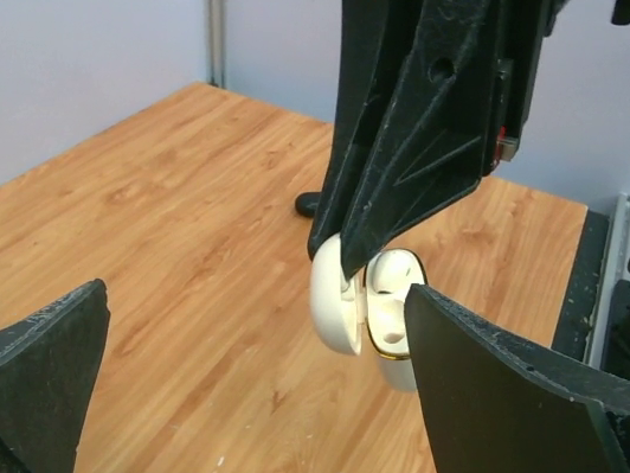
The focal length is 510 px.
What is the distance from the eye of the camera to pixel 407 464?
43.8cm

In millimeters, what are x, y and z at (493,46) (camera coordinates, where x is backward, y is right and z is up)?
(-184, 61, 66)

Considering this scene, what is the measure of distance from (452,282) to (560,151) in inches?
13.10

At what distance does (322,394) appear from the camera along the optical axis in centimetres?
48.0

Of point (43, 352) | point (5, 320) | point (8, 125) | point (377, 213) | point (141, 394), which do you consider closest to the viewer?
point (43, 352)

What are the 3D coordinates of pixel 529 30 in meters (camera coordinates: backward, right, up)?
(-0.195, 0.078, 0.076)

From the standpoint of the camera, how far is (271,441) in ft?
1.436

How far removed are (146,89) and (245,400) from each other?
0.611m

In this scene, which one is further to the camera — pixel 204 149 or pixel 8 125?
pixel 204 149

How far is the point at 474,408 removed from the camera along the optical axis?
0.106 metres

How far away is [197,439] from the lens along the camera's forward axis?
0.432m

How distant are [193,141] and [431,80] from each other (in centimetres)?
67.3

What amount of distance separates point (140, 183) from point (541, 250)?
54.2 centimetres

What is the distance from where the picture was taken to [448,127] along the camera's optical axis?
210 millimetres

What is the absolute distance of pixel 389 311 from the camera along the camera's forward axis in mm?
182

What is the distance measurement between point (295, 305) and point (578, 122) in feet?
1.664

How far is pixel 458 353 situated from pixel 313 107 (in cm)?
88.5

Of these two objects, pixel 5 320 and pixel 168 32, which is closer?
pixel 5 320

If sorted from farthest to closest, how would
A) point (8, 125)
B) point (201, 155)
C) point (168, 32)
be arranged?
point (168, 32) > point (201, 155) > point (8, 125)

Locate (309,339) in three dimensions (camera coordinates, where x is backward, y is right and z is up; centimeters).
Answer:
(-52.7, -0.7, -10.5)

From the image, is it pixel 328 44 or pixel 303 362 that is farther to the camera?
pixel 328 44

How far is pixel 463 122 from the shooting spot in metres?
0.207

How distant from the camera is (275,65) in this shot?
0.948m
